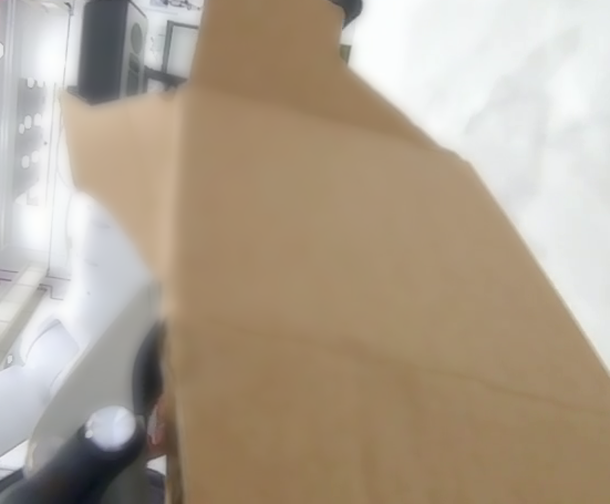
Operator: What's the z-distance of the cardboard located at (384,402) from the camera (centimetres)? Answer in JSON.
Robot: {"result_cm": 7.9}
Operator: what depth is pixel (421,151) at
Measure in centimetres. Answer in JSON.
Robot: {"result_cm": 13.5}
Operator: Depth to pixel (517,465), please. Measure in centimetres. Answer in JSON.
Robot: {"result_cm": 8.0}
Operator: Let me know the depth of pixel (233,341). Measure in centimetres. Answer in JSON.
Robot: {"result_cm": 7.7}
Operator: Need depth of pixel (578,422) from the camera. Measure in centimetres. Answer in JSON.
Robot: {"result_cm": 9.0}
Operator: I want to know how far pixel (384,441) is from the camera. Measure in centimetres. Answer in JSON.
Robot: {"result_cm": 7.5}
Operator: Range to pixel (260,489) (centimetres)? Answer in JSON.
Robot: {"result_cm": 6.4}
